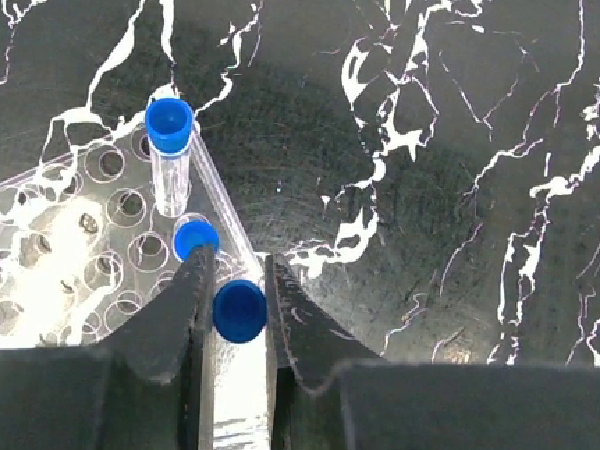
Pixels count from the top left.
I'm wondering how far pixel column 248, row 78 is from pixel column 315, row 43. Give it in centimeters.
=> 3.5 cm
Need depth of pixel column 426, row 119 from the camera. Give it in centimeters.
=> 25.8 cm
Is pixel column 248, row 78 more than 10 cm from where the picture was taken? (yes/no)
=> Yes
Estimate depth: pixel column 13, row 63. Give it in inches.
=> 8.5 in
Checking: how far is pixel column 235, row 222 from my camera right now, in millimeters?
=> 242 mm
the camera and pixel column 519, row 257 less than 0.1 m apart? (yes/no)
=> No
